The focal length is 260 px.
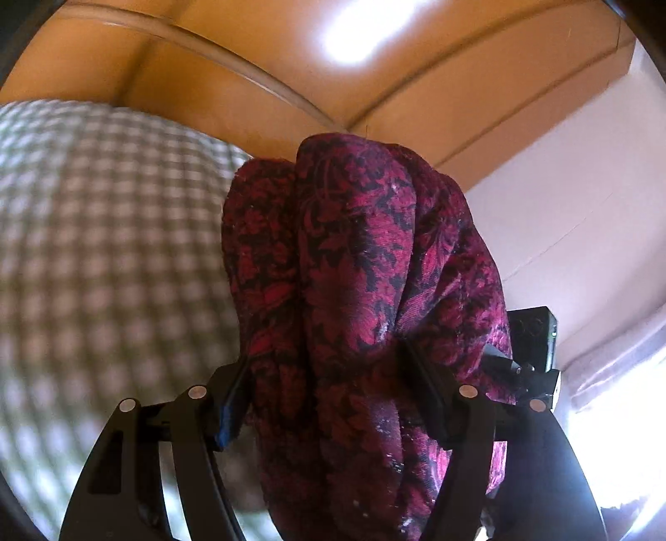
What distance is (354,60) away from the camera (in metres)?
0.305

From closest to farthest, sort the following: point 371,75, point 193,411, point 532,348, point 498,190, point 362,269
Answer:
point 193,411 → point 362,269 → point 532,348 → point 371,75 → point 498,190

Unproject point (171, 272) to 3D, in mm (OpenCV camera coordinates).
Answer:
(-139, -6, 189)

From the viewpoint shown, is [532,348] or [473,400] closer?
[473,400]

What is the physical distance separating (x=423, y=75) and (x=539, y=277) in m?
1.020

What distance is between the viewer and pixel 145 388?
131mm

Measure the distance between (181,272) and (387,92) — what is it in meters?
0.468

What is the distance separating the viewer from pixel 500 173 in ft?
2.996

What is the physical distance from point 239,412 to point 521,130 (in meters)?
1.129

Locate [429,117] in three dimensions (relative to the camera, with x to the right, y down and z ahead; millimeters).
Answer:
(230, -390, 496)

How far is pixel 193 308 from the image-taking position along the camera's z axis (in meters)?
0.193

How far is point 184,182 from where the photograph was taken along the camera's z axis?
0.785 feet

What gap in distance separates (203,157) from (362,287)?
31.1 cm

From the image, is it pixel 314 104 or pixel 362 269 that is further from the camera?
pixel 314 104

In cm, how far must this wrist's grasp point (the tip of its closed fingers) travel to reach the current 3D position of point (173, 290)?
14.6

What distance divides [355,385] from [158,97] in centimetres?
39.9

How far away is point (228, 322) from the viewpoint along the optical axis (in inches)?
8.50

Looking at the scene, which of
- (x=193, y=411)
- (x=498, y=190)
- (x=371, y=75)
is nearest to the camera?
(x=193, y=411)

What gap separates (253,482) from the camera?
0.149 metres

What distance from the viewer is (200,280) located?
0.693ft

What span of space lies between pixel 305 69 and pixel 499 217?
40.53 inches

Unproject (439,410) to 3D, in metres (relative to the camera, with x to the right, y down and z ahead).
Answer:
(0.035, 0.043, 0.071)

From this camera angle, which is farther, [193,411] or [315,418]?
[315,418]

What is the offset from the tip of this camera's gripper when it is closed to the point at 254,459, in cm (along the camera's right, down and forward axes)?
(-6.4, 11.1, 3.3)

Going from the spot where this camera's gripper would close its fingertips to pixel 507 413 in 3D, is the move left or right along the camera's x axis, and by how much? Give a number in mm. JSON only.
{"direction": "right", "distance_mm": 61}

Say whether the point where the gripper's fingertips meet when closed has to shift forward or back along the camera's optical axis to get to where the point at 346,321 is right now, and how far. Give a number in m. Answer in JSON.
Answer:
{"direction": "back", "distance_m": 0.042}

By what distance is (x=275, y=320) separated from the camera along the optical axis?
0.316 feet
